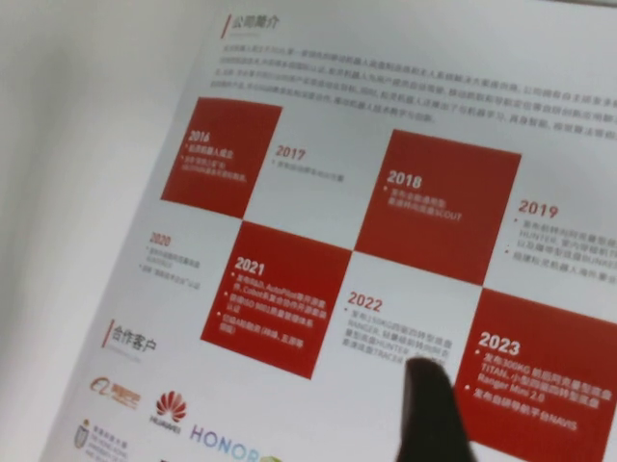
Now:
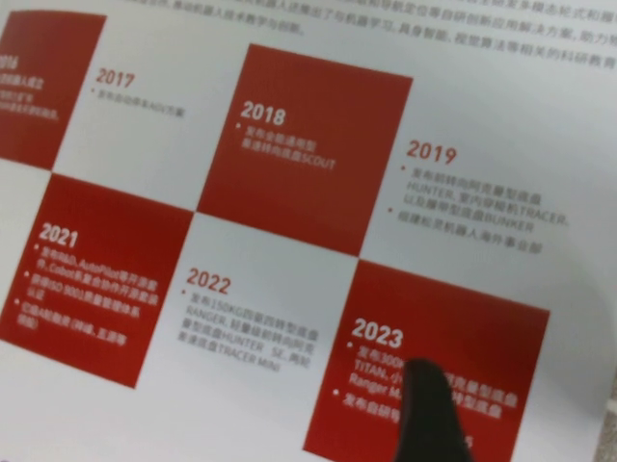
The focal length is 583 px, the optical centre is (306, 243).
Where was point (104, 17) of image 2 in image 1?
[281, 108]
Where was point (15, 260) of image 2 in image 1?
[216, 283]
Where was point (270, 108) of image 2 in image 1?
[410, 175]
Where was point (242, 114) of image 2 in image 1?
[388, 179]
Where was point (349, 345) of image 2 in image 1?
[477, 352]
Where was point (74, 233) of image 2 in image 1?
[261, 265]
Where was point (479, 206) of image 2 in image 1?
[577, 249]
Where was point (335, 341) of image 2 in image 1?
[466, 348]
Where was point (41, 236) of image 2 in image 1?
[236, 266]
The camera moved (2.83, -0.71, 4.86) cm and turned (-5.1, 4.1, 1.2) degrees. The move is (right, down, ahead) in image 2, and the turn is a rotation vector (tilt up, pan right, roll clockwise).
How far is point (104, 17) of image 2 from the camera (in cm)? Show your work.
In image 1: (281, 108)
Lens distortion: small
Corrected for the turn = (281, 108) rotated by (5.1, -4.1, -1.2) degrees = (234, 52)
Shift in x = 234 - 104 = 130 px
Pixels from centre = 234 - 306 = -72 px
Depth = (focal length × move right - pixels from centre × move ahead) / shift = (583 × 2.83 - (-72) × 4.86) / 130 = (1649.89 - (-349.92)) / 130 = 1999.81 / 130 = 15.4 cm
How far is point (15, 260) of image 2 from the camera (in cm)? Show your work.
In image 1: (216, 283)
Lens distortion: small
Corrected for the turn = (216, 283) rotated by (5.1, -4.1, -1.2) degrees = (173, 234)
Shift in x = 173 - 15 = 158 px
Pixels from centre = 173 - 306 = -133 px
Depth = (focal length × move right - pixels from centre × move ahead) / shift = (583 × 2.83 - (-133) × 4.86) / 158 = (1649.89 - (-646.38)) / 158 = 2296.27 / 158 = 14.5 cm
